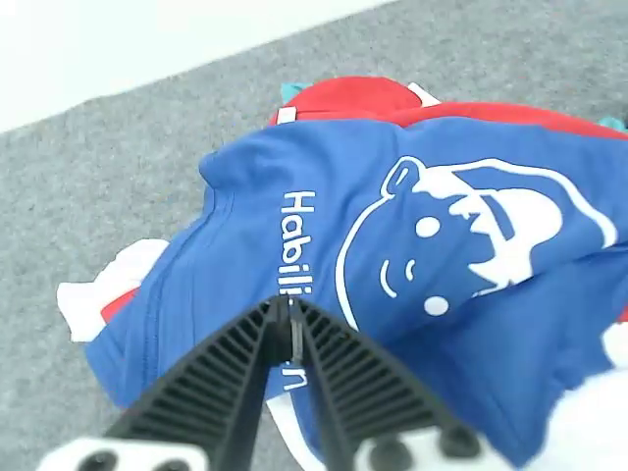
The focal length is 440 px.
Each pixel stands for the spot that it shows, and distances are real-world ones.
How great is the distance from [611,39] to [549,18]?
61 millimetres

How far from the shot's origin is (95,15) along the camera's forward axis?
40.1 cm

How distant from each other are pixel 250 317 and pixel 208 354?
21mm

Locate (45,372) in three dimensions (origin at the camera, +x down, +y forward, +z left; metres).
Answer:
(0.090, 0.293, 0.176)

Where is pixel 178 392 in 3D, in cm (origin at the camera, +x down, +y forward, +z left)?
(3.2, 9.1, 2.8)

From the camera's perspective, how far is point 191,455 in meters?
0.072

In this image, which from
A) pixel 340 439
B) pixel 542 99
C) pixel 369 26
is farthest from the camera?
pixel 369 26

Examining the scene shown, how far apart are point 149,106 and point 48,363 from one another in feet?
0.870

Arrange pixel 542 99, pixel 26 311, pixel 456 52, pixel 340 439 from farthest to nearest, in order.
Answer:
pixel 456 52 > pixel 542 99 > pixel 26 311 > pixel 340 439

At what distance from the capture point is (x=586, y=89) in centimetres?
36.7

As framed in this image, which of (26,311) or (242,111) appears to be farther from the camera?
(242,111)

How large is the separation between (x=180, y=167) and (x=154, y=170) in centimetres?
2.4

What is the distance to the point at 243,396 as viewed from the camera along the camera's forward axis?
94mm

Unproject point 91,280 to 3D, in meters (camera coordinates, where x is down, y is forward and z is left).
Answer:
(0.033, 0.332, 0.164)

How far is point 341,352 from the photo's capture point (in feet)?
0.335

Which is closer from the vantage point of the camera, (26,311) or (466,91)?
(26,311)

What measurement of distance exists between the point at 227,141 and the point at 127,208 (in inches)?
4.08

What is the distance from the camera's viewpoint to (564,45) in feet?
1.322

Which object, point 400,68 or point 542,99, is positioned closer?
point 542,99

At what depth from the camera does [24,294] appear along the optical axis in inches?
13.15

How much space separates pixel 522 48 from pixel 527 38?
0.054 ft

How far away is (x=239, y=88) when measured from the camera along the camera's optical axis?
44.3 cm

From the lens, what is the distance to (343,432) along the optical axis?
81 millimetres
